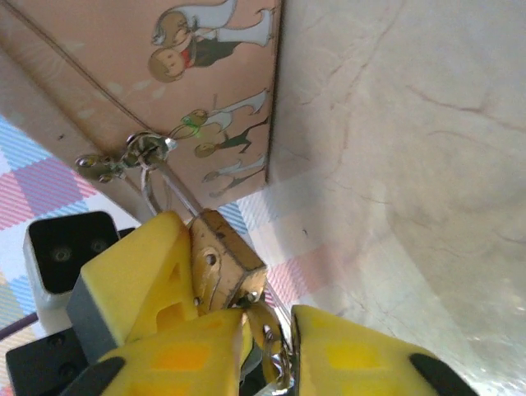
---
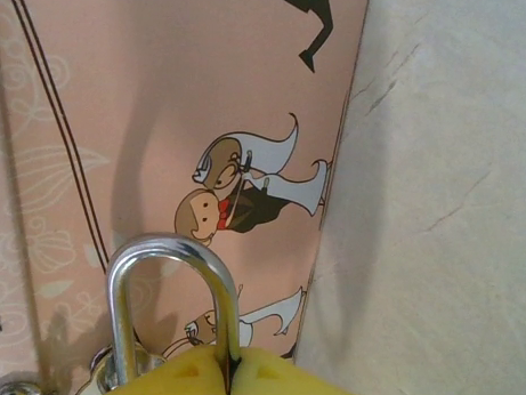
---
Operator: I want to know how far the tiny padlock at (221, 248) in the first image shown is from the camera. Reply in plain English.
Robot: The depth is 3 in.
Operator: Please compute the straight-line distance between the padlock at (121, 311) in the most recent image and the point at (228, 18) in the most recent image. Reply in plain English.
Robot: That's roughly 2 in.
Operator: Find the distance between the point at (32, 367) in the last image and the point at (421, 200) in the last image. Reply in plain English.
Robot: 3 in
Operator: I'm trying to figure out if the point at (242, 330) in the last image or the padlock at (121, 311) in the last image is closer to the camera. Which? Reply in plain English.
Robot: That would be the padlock at (121, 311) in the last image.
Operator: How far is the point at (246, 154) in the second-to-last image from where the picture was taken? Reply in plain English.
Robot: It's 7 in away.
